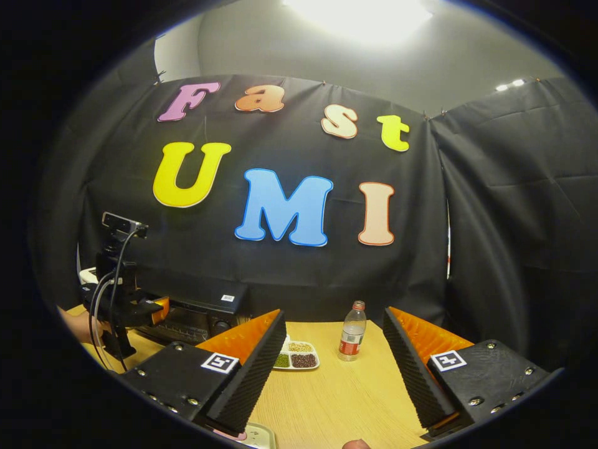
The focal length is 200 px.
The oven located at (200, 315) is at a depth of 14.4 inches.
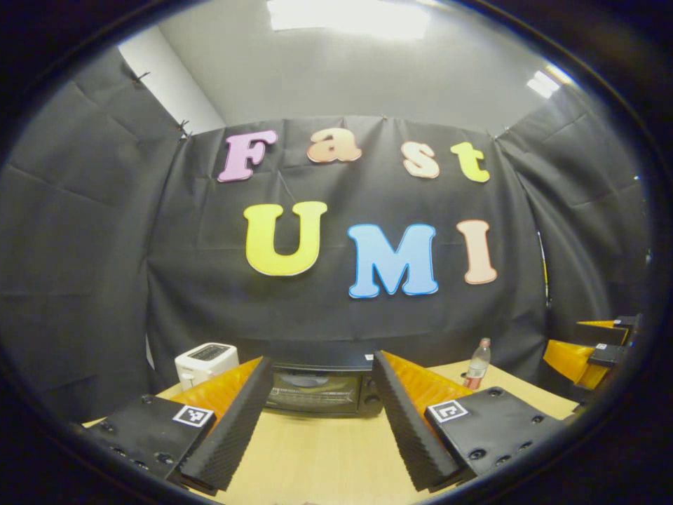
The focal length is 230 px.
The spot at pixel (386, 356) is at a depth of 5.3 inches.
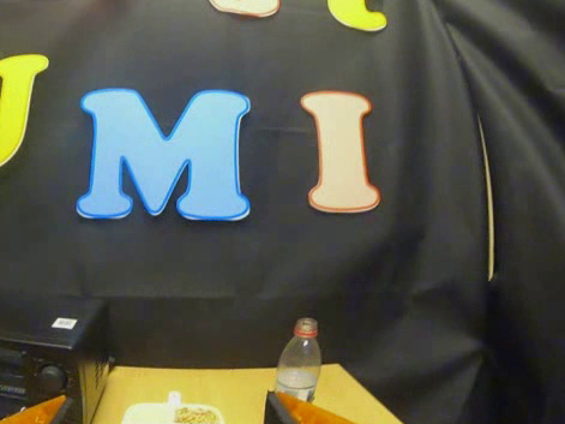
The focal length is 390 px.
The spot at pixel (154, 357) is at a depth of 27.4 inches.
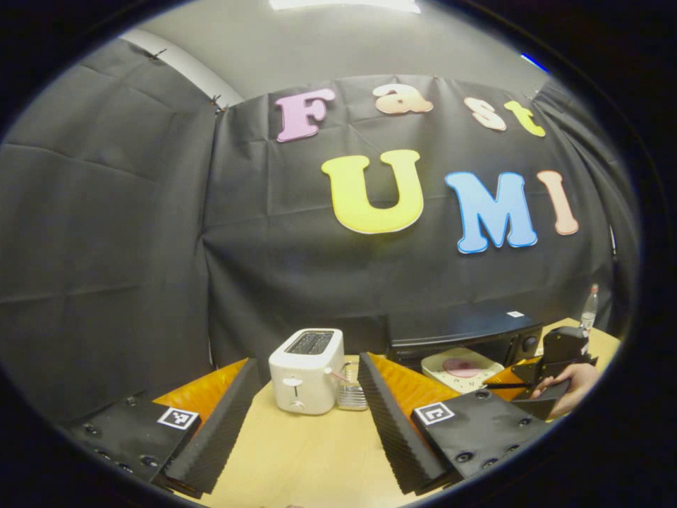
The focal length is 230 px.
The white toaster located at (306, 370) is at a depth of 14.7 inches.
